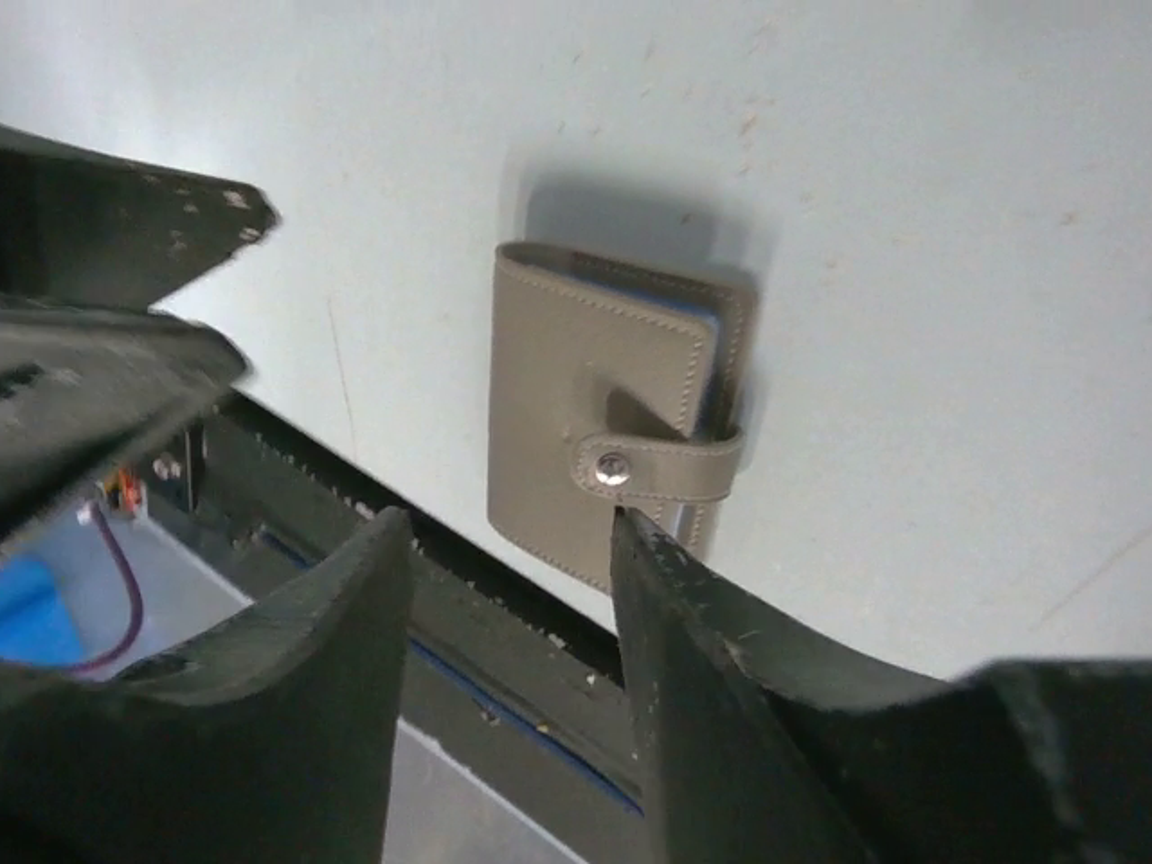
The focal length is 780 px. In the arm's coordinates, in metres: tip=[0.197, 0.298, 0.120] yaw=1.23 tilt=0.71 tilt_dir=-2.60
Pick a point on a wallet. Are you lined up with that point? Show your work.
Wallet: pixel (621, 337)
Spot straight below the gripper: (683, 382)
Gap right in the picture ≈ -0.019 m
Gap up in the picture ≈ 0.009 m
Picture right, in the arm's axes = (cos(yaw), sin(yaw)) = (cos(1.23), sin(1.23)) = (0.334, 0.942)
Picture up, in the arm's axes = (-sin(yaw), cos(yaw)) = (-0.942, 0.334)
Move = gap right × picture right + gap up × picture up = -0.019 × (0.334, 0.942) + 0.009 × (-0.942, 0.334) = (-0.015, -0.015) m
Target = tip + move = (0.197, 0.298) + (-0.015, -0.015) = (0.182, 0.283) m
Length of the move = √((-0.015)² + (-0.015)²) = 0.021 m
Lined up (within 0.02 m)? 0.021 ≥ 0.02, so no
